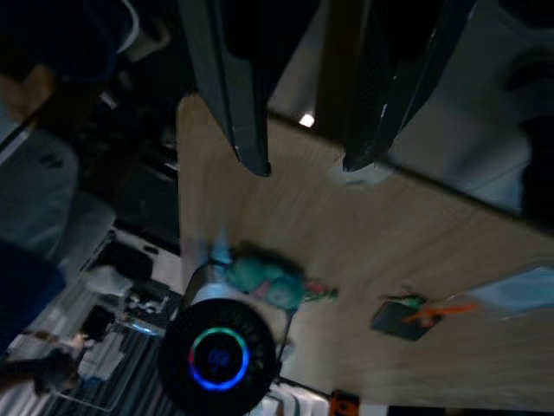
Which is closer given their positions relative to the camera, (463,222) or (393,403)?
(463,222)

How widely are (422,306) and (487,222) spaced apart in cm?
18.6

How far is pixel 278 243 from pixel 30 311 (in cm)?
77.2

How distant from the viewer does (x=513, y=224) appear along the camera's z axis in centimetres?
23.2

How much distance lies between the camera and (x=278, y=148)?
0.228 meters

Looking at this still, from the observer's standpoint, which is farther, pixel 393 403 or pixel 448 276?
pixel 393 403

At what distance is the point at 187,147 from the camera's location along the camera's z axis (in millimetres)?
258

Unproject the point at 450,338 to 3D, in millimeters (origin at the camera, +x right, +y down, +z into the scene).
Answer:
(229, 167, 454)

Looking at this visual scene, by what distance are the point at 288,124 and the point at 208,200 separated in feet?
0.488

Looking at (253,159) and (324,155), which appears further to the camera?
(324,155)

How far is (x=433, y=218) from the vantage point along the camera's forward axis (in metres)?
0.250

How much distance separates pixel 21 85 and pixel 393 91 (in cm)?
137.9

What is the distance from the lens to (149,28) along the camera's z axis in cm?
97.6

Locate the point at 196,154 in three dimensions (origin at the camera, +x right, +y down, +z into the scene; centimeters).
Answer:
(-6.2, -4.4, 26.3)

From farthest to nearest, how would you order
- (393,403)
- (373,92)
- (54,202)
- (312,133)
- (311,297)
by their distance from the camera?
1. (393,403)
2. (54,202)
3. (311,297)
4. (312,133)
5. (373,92)

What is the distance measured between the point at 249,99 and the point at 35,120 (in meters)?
1.073

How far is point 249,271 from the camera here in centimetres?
39.2

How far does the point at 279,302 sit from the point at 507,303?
234 mm

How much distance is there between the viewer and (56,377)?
2.885ft

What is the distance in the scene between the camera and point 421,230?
26.8 cm

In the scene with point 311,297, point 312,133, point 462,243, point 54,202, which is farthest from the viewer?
point 54,202

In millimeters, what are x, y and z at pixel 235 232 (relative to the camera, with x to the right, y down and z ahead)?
(-44, 22, 369)

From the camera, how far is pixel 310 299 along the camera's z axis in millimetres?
472
